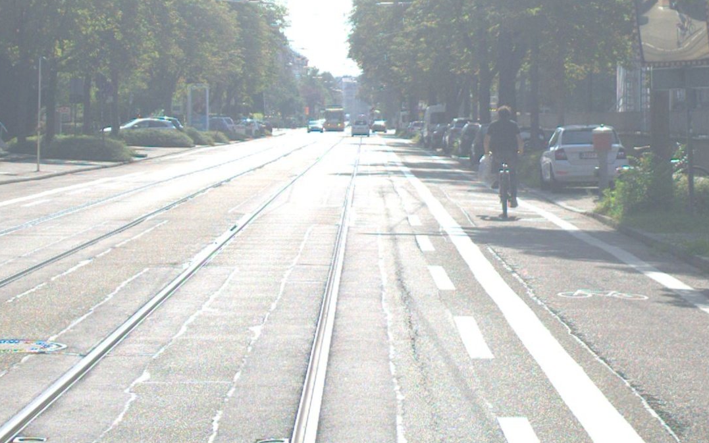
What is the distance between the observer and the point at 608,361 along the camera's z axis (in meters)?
14.6

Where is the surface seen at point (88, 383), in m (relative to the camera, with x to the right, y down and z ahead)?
(-1.54, 0.93, 13.07)

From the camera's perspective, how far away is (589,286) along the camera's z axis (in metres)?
20.6

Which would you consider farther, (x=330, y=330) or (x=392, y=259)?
(x=392, y=259)

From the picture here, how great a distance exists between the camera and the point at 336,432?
36.1 feet

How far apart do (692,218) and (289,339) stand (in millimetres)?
17170

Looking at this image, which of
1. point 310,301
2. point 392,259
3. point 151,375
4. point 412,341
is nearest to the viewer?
point 151,375

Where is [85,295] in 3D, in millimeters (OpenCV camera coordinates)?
(-2264, 624, 19021)

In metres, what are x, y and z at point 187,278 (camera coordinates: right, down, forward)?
(-1.54, 0.52, 20.83)

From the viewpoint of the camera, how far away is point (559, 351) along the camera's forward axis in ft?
49.4

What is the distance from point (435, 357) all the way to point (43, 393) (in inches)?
119

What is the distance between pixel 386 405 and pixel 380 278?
9.05 m

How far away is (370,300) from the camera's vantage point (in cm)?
1869

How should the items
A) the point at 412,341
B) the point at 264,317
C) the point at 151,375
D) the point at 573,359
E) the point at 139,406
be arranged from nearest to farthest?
the point at 139,406
the point at 151,375
the point at 573,359
the point at 412,341
the point at 264,317

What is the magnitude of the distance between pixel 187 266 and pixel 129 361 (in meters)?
8.57

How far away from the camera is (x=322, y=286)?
66.1 ft

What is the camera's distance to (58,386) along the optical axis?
12819mm

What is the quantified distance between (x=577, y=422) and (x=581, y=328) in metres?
5.08

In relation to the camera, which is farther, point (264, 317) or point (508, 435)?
point (264, 317)

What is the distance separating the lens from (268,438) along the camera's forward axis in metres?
10.8

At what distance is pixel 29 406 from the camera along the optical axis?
11.8 m

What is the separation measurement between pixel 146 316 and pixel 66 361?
3181 mm

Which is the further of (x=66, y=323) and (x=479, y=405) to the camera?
(x=66, y=323)
